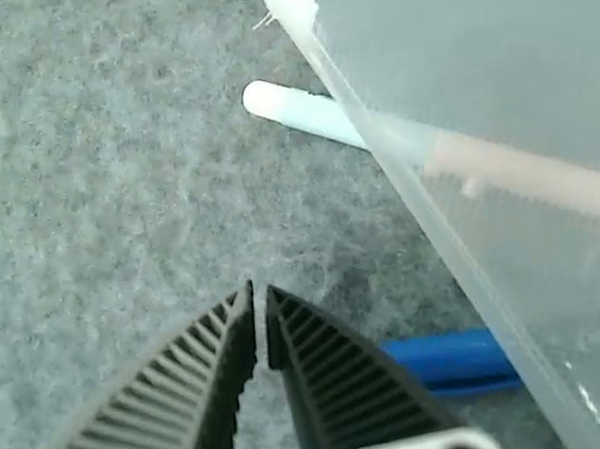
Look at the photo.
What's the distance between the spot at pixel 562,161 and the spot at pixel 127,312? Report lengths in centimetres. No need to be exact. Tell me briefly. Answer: The distance from the spot at pixel 562,161 to the spot at pixel 127,312 is 14 cm.
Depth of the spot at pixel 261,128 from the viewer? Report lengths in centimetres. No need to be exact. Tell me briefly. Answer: From where the picture was taken, the spot at pixel 261,128 is about 17 cm away.
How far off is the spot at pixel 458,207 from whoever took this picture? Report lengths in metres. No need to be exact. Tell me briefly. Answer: The distance from the camera to the spot at pixel 458,207 is 0.15 m.
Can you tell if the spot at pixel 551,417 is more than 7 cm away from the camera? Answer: Yes.
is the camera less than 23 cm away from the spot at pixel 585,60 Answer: Yes.
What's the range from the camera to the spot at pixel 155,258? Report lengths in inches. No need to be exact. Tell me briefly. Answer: Along the camera's viewing axis, the spot at pixel 155,258 is 7 in out.
